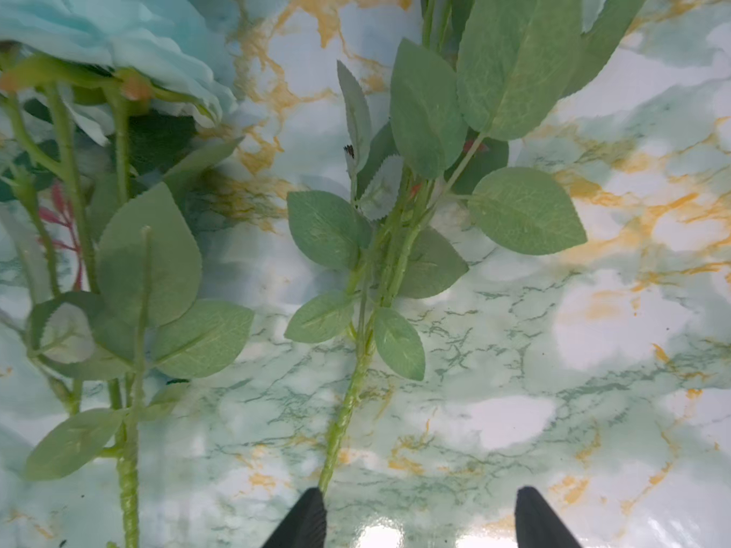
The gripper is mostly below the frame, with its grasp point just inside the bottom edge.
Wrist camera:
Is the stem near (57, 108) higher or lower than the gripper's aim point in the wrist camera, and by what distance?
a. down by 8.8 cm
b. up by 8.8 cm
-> b. up by 8.8 cm
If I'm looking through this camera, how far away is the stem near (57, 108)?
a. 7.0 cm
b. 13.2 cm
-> b. 13.2 cm
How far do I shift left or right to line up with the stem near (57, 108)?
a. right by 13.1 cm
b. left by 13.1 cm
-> b. left by 13.1 cm
